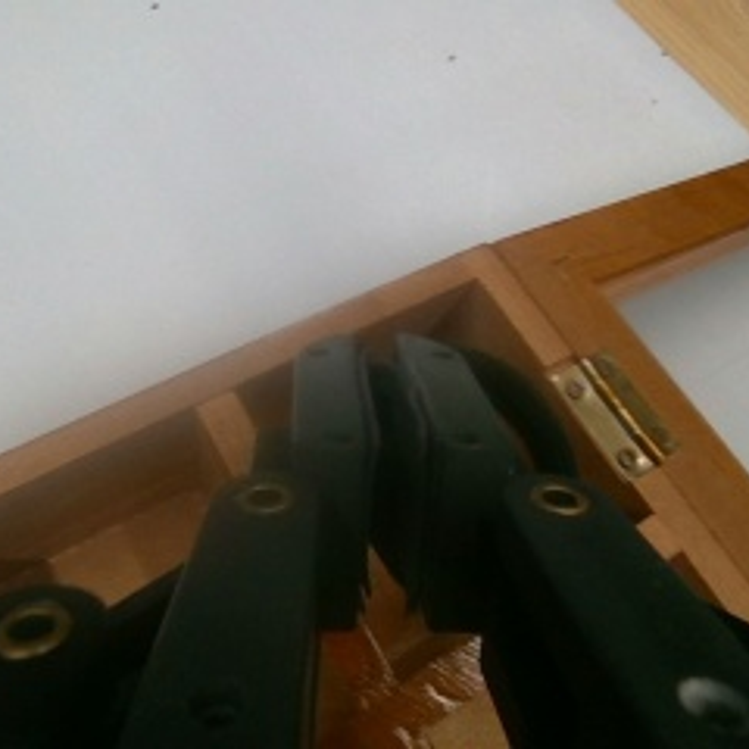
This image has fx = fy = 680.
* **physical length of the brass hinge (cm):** 2.4
